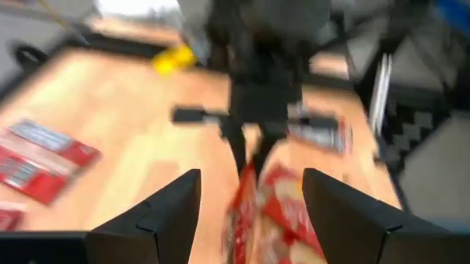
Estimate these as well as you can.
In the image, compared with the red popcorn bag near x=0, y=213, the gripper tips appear higher.
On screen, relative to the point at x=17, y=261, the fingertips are higher.
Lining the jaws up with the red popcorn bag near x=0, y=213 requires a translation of 0.30 m to the left and 0.14 m down.
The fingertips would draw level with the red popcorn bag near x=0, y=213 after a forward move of 0.17 m.
